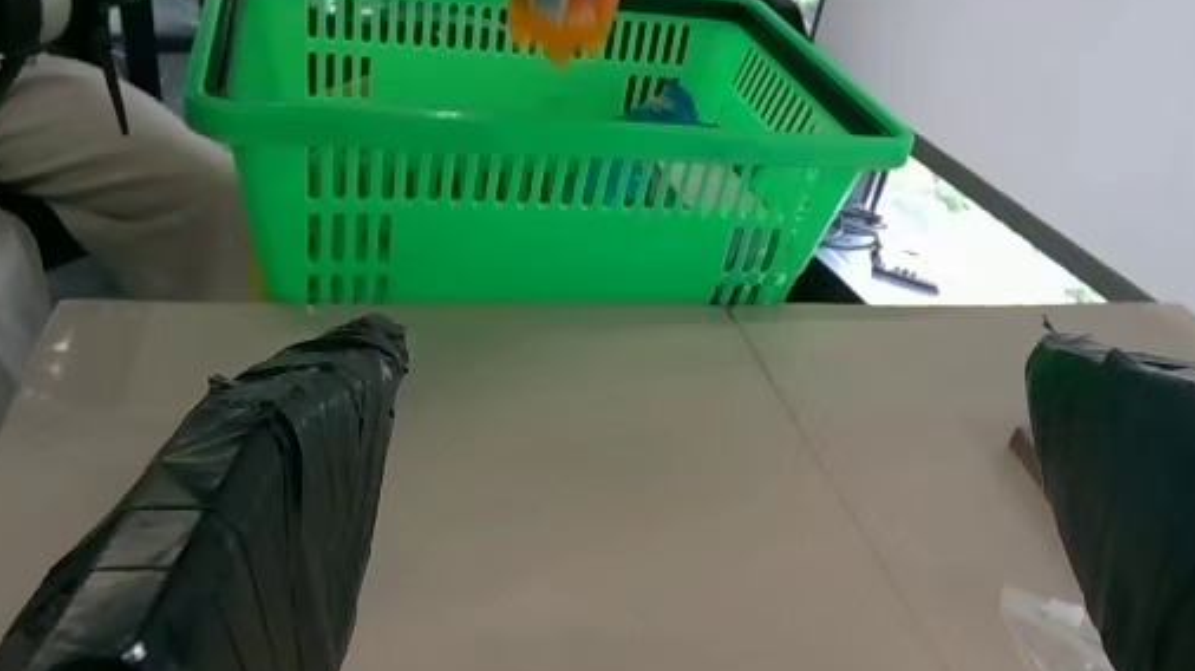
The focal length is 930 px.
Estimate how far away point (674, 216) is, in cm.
52.4
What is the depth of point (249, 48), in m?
0.559
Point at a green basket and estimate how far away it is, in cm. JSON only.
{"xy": [582, 178], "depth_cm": 49.4}
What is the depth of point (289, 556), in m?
0.071
